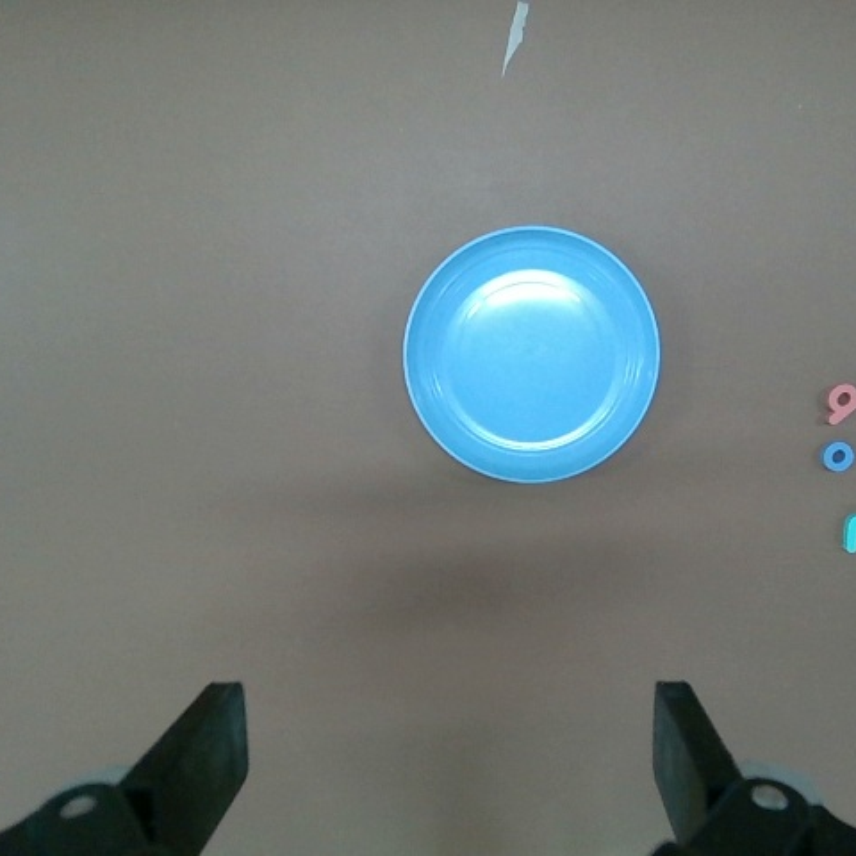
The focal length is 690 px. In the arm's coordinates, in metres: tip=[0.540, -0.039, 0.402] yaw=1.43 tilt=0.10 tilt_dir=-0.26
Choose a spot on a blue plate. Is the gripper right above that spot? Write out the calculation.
Blue plate: pixel (532, 343)
Going straight down, the gripper lands at: (488, 418)
Gap right in the image ≈ 0.036 m
Gap up in the image ≈ 0.060 m
Image right, in the arm's axes = (cos(yaw), sin(yaw)) = (cos(1.43), sin(1.43)) = (0.140, 0.990)
Image up, in the arm's axes = (-sin(yaw), cos(yaw)) = (-0.990, 0.140)
Move = gap right × image right + gap up × image up = 0.036 × (0.140, 0.990) + 0.060 × (-0.990, 0.140) = (-0.054, 0.044) m
Target = tip + move = (0.540, -0.039) + (-0.054, 0.044) = (0.486, 0.005) m
Distance to move = √((-0.054)² + 0.044²) = 0.070 m
Lined up (within 0.02 m)? 0.070 ≥ 0.02, so no
